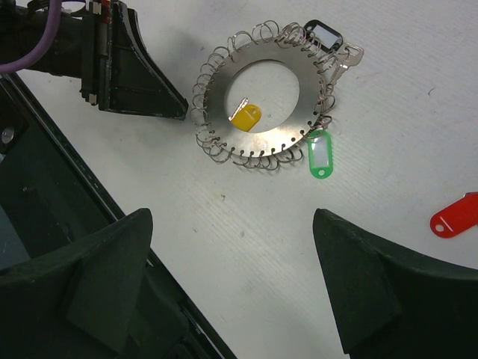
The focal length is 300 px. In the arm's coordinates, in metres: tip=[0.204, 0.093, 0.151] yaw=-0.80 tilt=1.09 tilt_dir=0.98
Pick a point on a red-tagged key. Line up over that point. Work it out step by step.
Red-tagged key: pixel (458, 217)
Spot straight below the gripper: (290, 224)
Gap right in the image ≈ 0.141 m
Gap up in the image ≈ 0.004 m
Image right, in the arm's axes = (cos(yaw), sin(yaw)) = (cos(-0.80), sin(-0.80)) = (0.697, -0.717)
Image up, in the arm's axes = (-sin(yaw), cos(yaw)) = (0.717, 0.697)
Move = gap right × image right + gap up × image up = 0.141 × (0.697, -0.717) + 0.004 × (0.717, 0.697) = (0.101, -0.098) m
Target = tip + move = (0.204, 0.093) + (0.101, -0.098) = (0.305, -0.005) m
Length of the move = √(0.101² + (-0.098)²) = 0.141 m
Already lined up (within 0.02 m)? 0.141 ≥ 0.02, so no
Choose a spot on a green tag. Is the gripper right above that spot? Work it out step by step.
Green tag: pixel (321, 164)
Spot straight below the gripper: (290, 224)
Gap right in the image ≈ 0.033 m
Gap up in the image ≈ 0.057 m
Image right, in the arm's axes = (cos(yaw), sin(yaw)) = (cos(-0.80), sin(-0.80)) = (0.697, -0.717)
Image up, in the arm's axes = (-sin(yaw), cos(yaw)) = (0.717, 0.697)
Move = gap right × image right + gap up × image up = 0.033 × (0.697, -0.717) + 0.057 × (0.717, 0.697) = (0.064, 0.016) m
Target = tip + move = (0.204, 0.093) + (0.064, 0.016) = (0.268, 0.109) m
Length of the move = √(0.064² + 0.016²) = 0.066 m
Lined up (within 0.02 m)? 0.066 ≥ 0.02, so no
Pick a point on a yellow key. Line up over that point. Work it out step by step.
Yellow key: pixel (246, 117)
Spot straight below the gripper: (290, 224)
Gap right in the image ≈ -0.045 m
Gap up in the image ≈ 0.115 m
Image right, in the arm's axes = (cos(yaw), sin(yaw)) = (cos(-0.80), sin(-0.80)) = (0.697, -0.717)
Image up, in the arm's axes = (-sin(yaw), cos(yaw)) = (0.717, 0.697)
Move = gap right × image right + gap up × image up = -0.045 × (0.697, -0.717) + 0.115 × (0.717, 0.697) = (0.051, 0.112) m
Target = tip + move = (0.204, 0.093) + (0.051, 0.112) = (0.255, 0.205) m
Length of the move = √(0.051² + 0.112²) = 0.123 m
Already lined up (within 0.02 m)? 0.123 ≥ 0.02, so no
